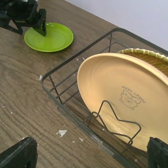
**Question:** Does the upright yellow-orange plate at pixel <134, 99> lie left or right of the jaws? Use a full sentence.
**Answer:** Aligning the TCP with the upright yellow-orange plate at pixel <134, 99> requires a shift to the right.

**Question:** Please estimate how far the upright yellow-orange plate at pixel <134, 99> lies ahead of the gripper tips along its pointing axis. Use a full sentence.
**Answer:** Counting only the direction the gripper points, the upright yellow-orange plate at pixel <134, 99> is ahead of the jaw tips by 0.150 metres.

